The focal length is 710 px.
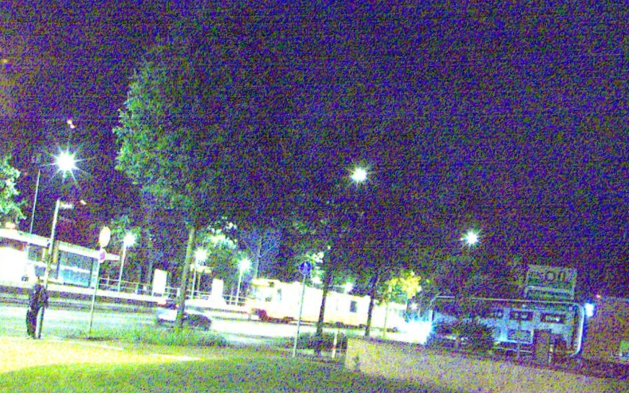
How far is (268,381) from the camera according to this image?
772cm

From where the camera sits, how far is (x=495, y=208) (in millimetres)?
64069

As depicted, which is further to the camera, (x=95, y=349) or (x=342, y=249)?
(x=342, y=249)

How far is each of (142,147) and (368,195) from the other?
15013 millimetres

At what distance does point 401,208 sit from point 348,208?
10.1 ft

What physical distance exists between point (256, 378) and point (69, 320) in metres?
23.3

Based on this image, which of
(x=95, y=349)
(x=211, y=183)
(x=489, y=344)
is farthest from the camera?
(x=211, y=183)

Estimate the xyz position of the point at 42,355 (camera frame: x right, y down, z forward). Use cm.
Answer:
(-531, 296, 1309)

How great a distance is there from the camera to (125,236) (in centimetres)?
6974

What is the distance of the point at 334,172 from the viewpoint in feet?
125

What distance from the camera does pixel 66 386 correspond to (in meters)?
8.06

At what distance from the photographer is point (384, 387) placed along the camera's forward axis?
739 centimetres

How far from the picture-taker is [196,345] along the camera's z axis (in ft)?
75.5

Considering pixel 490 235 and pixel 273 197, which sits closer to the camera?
pixel 273 197

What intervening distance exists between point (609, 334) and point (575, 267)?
5667 mm

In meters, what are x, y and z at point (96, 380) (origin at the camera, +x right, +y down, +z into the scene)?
(-2.75, 2.22, 8.55)

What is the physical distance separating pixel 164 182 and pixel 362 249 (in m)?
16.8

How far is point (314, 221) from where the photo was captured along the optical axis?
35920mm

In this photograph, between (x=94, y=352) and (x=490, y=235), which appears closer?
(x=94, y=352)

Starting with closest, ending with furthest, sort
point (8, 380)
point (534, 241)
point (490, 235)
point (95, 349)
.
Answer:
1. point (8, 380)
2. point (95, 349)
3. point (490, 235)
4. point (534, 241)

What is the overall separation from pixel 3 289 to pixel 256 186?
25.6 metres

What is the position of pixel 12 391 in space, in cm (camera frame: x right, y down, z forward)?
(-354, 218, 774)

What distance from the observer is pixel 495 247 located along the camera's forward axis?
6563 centimetres
